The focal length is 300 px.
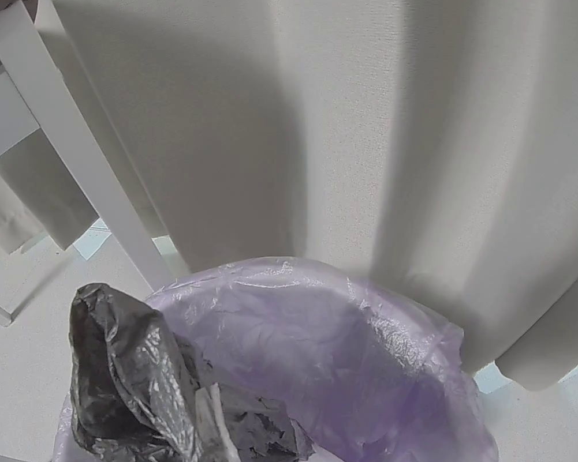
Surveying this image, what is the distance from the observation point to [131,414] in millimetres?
59

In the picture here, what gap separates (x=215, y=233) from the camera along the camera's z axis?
0.360 meters

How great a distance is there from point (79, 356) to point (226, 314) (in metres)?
0.125

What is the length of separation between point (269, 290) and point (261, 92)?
193 millimetres

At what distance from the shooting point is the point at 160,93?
24.1 centimetres

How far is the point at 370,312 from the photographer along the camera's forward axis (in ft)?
0.521

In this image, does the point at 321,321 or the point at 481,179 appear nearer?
the point at 321,321

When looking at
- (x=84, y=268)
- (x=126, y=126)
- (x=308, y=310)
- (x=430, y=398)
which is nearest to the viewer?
(x=430, y=398)

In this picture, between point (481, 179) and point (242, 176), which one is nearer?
point (481, 179)

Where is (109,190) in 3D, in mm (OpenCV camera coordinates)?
(-123, -34, 190)

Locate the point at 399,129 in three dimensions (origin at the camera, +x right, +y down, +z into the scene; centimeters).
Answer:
(6.8, -6.4, 18.7)

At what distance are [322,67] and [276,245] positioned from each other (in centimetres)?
24.3

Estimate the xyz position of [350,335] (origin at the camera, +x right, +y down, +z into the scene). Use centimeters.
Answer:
(3.7, 5.9, 16.8)

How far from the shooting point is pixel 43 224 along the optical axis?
50.1 centimetres

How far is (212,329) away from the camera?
17.9 cm

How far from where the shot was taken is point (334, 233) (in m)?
0.296

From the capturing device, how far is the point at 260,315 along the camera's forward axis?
179 millimetres

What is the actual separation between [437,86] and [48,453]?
2.017ft

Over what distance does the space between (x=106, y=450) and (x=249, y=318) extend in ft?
0.417

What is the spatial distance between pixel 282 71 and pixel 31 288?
26.64 inches

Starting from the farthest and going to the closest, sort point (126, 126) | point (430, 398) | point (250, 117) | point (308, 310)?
point (250, 117) > point (126, 126) > point (308, 310) > point (430, 398)

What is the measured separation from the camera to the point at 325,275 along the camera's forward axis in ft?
0.568
